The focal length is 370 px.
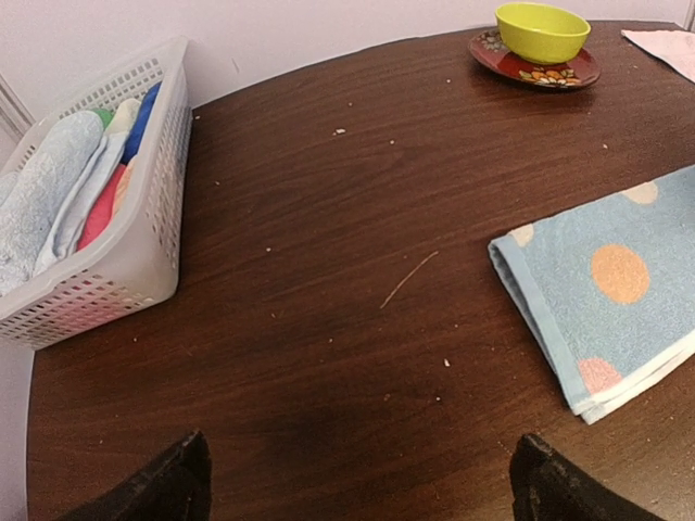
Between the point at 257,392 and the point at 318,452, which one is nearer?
the point at 318,452

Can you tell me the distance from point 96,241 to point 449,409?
210mm

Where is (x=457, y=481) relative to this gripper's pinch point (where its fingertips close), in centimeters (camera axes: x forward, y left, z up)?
(7.2, -5.2, -5.7)

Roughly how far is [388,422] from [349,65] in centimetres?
40.3

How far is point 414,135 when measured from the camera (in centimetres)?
31.1

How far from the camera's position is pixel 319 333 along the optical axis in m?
0.226

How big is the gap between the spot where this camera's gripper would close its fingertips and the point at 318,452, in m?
0.108

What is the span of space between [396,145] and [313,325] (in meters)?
0.175

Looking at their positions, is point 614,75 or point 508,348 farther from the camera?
point 614,75

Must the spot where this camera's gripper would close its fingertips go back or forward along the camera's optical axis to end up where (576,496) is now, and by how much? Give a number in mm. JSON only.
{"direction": "back", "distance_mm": 35}

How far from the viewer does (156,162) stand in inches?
9.14

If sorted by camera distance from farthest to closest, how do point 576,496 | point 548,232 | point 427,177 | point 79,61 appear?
point 79,61 → point 427,177 → point 548,232 → point 576,496

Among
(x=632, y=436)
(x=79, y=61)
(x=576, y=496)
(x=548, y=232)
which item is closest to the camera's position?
(x=576, y=496)

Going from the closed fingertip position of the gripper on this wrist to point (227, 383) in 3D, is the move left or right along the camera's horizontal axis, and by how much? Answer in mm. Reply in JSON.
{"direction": "left", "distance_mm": 84}

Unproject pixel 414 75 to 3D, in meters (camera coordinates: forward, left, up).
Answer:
(0.369, -0.065, 0.221)

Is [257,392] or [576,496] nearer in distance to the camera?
[576,496]

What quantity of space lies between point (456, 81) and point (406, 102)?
68 mm

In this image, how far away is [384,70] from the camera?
0.386 m

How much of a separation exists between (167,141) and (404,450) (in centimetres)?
28.9

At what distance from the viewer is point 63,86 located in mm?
334

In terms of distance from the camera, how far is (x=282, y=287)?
9.81 inches

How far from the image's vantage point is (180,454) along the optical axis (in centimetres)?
7.8

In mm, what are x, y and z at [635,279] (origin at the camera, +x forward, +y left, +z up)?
(192, -183, -5)

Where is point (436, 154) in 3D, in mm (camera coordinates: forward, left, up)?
(292, -67, 98)

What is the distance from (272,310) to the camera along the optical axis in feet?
0.789

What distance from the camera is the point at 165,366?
0.759 feet

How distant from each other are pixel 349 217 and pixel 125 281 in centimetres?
16.6
